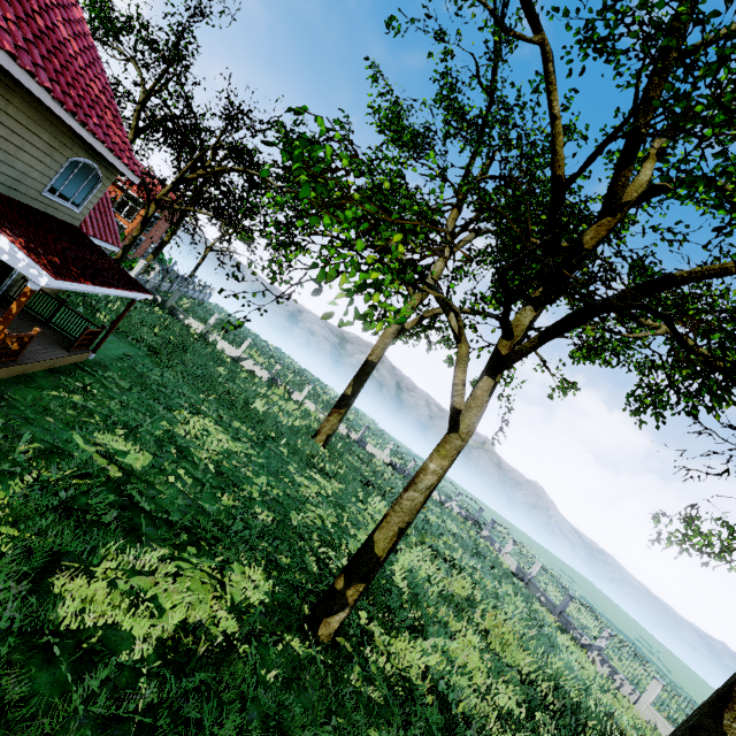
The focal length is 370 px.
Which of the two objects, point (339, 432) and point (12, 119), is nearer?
point (12, 119)

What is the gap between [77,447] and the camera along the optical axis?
8891 mm

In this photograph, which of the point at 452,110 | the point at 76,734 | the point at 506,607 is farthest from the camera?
the point at 452,110

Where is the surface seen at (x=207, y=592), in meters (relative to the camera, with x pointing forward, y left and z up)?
(7.69, 3.35, -4.70)

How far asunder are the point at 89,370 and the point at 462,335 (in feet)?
40.8

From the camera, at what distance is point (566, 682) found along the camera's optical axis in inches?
630

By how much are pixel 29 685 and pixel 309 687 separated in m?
4.78

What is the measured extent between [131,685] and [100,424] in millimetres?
7148

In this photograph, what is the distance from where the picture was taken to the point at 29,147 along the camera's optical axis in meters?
9.34

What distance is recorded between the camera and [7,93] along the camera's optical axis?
8.01 meters

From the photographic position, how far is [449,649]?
12469 mm

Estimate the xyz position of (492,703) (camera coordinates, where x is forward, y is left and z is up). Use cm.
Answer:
(1062, -360, -967)

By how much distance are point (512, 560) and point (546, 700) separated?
66.8 feet

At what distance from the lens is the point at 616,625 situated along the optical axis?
49781 millimetres

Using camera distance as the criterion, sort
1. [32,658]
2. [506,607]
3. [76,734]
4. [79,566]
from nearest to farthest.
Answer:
[76,734] < [32,658] < [79,566] < [506,607]

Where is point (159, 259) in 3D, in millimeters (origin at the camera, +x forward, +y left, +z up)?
(53156, 30150, 15698)

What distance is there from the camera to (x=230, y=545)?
9.37 metres

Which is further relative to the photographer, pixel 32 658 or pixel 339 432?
pixel 339 432

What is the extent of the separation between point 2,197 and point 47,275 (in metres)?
3.66

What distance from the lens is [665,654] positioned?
188 ft

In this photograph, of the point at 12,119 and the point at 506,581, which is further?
the point at 506,581

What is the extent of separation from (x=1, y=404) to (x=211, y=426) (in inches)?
289

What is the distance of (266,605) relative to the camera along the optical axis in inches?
335
